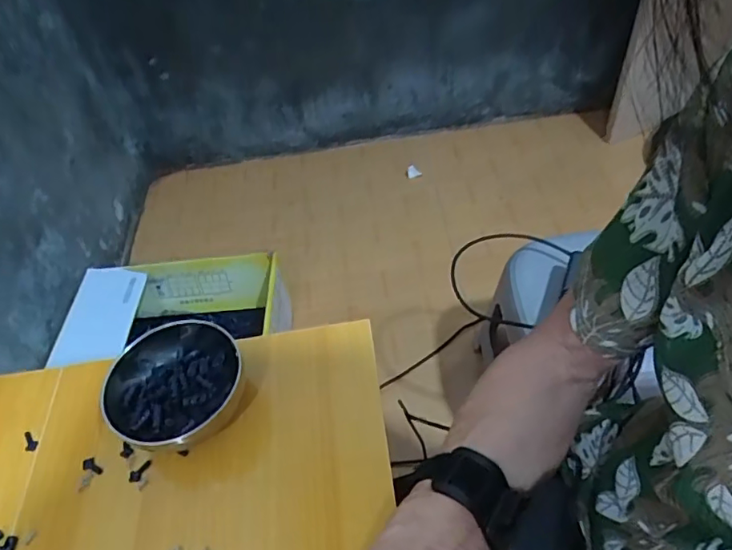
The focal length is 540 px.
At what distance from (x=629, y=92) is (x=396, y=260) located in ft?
2.39

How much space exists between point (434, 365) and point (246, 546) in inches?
27.28

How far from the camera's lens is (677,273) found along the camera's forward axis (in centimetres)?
27.1

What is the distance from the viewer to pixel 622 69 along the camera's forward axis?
4.358 ft

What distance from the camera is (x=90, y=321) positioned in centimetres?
105.0

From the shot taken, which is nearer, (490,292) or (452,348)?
(452,348)

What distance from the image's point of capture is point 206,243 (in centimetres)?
140.6

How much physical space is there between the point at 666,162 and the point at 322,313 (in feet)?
3.14

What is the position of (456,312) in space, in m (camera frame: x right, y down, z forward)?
(0.189, 0.077, 1.114)

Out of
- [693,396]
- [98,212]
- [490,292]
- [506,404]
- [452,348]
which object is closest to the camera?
[693,396]

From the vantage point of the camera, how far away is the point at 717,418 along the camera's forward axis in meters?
0.25

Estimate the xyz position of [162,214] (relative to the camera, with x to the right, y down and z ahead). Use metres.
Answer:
(-0.542, -0.161, 1.424)

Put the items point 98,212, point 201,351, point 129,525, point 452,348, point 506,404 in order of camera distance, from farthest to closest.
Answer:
point 98,212 → point 452,348 → point 201,351 → point 129,525 → point 506,404

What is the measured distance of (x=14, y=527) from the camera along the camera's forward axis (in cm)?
41.6

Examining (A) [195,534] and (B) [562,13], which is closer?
(A) [195,534]

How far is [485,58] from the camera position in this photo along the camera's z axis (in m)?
1.31

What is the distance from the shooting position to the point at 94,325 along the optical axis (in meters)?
1.05

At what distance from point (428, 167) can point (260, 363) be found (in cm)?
104.4

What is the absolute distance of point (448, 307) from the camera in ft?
3.83

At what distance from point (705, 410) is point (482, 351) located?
0.77 meters

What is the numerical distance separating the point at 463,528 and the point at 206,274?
33.43 inches

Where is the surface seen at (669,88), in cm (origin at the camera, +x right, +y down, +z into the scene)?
(75.5, -46.4, 133.4)

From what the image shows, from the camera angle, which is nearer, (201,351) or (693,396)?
(693,396)
